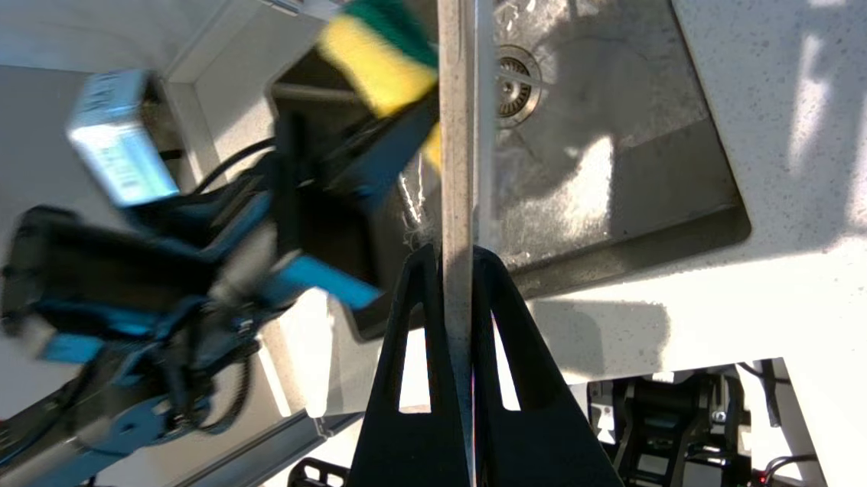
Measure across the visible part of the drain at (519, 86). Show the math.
Actual size ≈ 10.1 cm
Endpoints: (518, 47), (520, 122)
Apparent size = √((520 − 518)² + (122 − 47)²) = 75 px
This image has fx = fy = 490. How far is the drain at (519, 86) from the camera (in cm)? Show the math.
Distance from the camera = focal length × actual size / apparent size = 490 × 10.1 / 75 = 66.0 cm
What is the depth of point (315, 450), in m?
0.88
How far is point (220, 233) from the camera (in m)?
0.25
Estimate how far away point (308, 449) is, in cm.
86.3
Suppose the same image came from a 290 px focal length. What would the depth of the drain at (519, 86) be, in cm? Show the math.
Distance from the camera = focal length × actual size / apparent size = 290 × 10.1 / 75 = 39.1 cm
